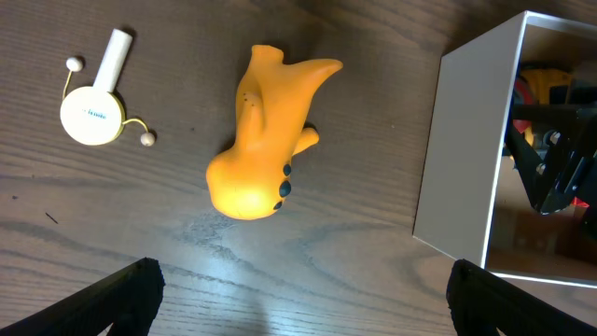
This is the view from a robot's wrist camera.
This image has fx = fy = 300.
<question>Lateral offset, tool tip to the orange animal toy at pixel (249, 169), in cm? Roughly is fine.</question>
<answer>left: 4</answer>
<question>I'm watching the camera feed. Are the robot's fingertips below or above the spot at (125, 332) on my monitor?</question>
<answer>above</answer>
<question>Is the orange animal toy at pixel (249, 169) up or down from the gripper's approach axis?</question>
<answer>down</answer>
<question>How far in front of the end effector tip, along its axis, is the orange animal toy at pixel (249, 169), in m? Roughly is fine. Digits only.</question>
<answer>0.13</answer>
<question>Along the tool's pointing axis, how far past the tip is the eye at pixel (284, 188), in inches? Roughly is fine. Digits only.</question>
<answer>5</answer>
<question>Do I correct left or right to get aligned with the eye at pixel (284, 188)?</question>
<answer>left</answer>
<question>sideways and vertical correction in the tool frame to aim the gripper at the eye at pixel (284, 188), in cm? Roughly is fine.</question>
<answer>left: 1, down: 4</answer>
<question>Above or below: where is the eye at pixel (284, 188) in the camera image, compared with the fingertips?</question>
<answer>above</answer>
